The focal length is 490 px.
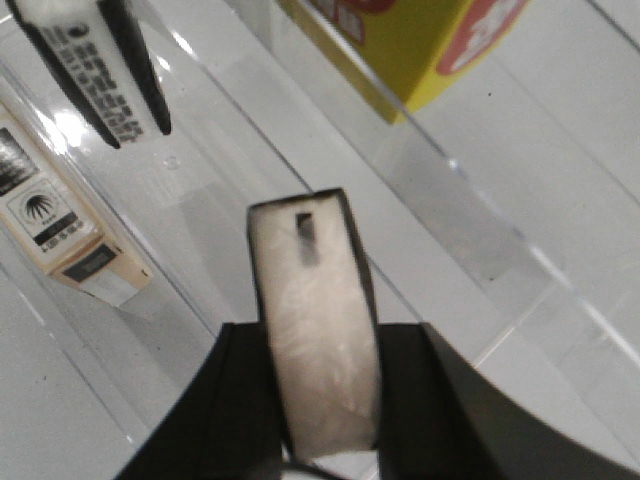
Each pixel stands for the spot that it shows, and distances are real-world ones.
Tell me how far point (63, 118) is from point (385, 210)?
6.95 inches

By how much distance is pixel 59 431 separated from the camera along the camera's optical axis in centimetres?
22.5

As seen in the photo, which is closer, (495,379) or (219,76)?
(495,379)

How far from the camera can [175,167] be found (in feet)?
0.863

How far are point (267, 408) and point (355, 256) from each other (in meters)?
0.033

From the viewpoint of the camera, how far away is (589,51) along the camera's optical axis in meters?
0.327

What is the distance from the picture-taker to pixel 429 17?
9.0cm

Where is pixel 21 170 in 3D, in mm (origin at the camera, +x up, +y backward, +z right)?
(19, -167, -99)

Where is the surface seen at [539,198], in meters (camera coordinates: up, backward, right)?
(0.018, -0.292, 0.131)

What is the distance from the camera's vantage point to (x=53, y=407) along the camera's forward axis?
228mm

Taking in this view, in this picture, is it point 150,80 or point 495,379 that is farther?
point 495,379

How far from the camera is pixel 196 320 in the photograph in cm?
24.6

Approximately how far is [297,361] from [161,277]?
0.171 meters

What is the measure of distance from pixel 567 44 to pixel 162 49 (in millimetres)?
257

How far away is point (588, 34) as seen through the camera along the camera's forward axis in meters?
0.331

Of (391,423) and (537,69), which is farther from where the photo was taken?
(537,69)

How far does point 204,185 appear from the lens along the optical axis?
0.864 feet

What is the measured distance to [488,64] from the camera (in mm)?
314

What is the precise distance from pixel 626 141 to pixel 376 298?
193 millimetres

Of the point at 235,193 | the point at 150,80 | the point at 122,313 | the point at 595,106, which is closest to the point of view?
the point at 150,80

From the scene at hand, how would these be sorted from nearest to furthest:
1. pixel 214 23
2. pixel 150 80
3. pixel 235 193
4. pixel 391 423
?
1. pixel 391 423
2. pixel 150 80
3. pixel 235 193
4. pixel 214 23

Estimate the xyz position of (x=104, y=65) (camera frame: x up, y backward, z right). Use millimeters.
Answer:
(46, -139, -60)

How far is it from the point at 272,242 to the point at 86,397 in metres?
0.181
